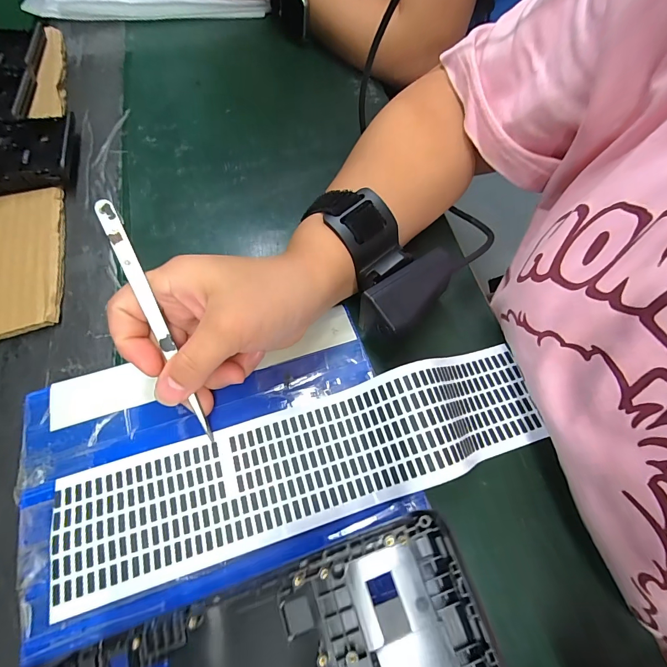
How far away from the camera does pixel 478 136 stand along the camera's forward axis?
248 millimetres

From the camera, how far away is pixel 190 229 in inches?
11.26

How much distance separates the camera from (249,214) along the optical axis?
0.294 m

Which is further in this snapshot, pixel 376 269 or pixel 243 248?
pixel 243 248

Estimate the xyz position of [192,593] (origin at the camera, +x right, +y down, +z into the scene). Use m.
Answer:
(-0.069, 0.128, 0.178)

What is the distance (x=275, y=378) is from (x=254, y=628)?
12.7cm

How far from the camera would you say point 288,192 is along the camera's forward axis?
12.18 inches

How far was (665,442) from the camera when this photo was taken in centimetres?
15.0

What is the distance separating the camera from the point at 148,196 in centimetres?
29.9

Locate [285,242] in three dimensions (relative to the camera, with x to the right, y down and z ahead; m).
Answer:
(-0.038, -0.072, 0.285)

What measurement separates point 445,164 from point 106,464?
0.283 m

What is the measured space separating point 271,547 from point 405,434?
0.297ft

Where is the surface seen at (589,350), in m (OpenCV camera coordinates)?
(0.127, 0.008, 0.179)

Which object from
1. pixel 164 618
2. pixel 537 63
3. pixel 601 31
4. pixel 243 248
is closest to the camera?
pixel 164 618

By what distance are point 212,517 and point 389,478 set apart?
0.097 metres

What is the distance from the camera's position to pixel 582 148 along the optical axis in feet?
0.685

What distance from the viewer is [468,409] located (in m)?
0.228

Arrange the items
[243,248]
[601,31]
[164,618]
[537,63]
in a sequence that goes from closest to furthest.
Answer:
[164,618], [601,31], [537,63], [243,248]

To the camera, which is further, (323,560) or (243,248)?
(243,248)

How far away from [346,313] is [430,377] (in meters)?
0.074

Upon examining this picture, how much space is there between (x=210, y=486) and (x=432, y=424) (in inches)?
4.99

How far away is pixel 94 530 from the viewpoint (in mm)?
185
